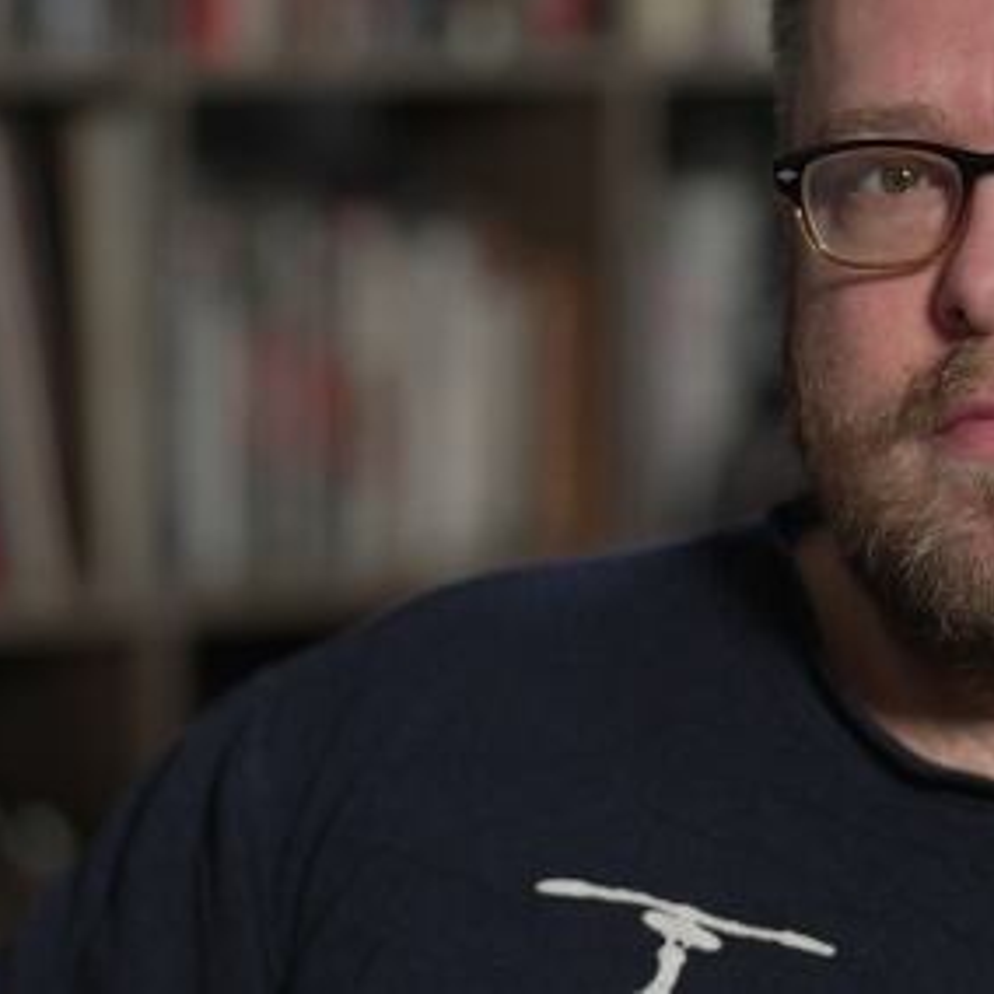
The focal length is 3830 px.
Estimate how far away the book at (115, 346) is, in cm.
278.5
